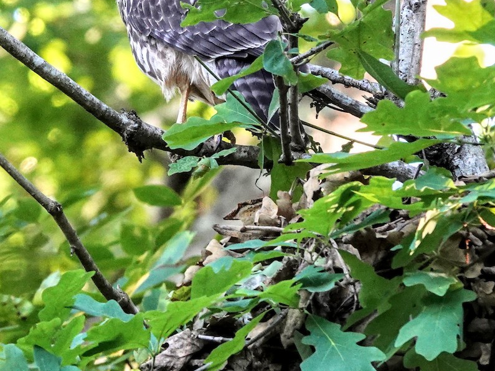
**What distance is the green oak leaf at x=418, y=117 from the camera at?**
135 cm

